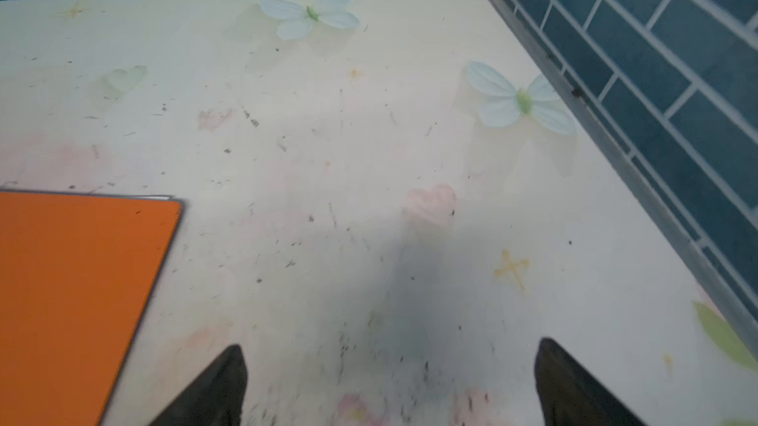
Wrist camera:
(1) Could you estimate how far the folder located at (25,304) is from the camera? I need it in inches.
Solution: 7.6
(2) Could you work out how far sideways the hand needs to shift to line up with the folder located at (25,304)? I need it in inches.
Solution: left: 8.3
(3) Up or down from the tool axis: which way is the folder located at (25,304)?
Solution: down
